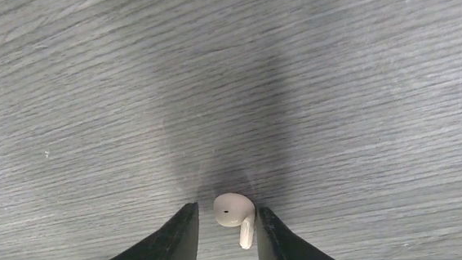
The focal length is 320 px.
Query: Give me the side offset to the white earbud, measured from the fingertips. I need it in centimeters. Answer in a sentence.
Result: The left/right gap between the gripper fingers and the white earbud measures 0.4 centimeters to the right.
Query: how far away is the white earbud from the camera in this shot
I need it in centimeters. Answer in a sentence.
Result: Relative to the camera, the white earbud sits at a depth of 14.3 centimeters.
